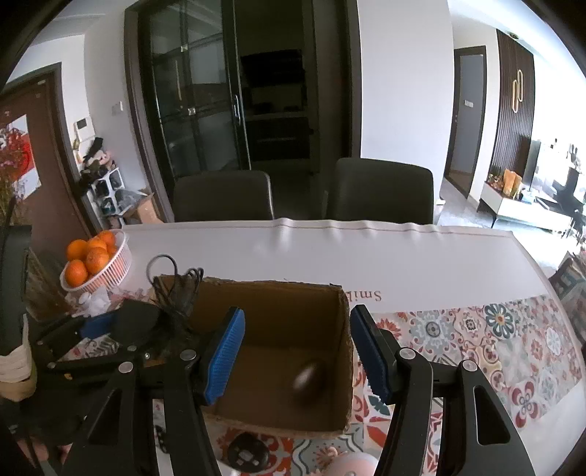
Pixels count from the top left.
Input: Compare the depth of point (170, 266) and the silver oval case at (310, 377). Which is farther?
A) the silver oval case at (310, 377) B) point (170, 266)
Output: B
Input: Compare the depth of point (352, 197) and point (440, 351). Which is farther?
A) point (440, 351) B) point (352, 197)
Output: B
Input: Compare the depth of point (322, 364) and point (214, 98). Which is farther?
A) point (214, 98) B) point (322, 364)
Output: A
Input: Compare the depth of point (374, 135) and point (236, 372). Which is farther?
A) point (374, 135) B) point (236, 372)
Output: A
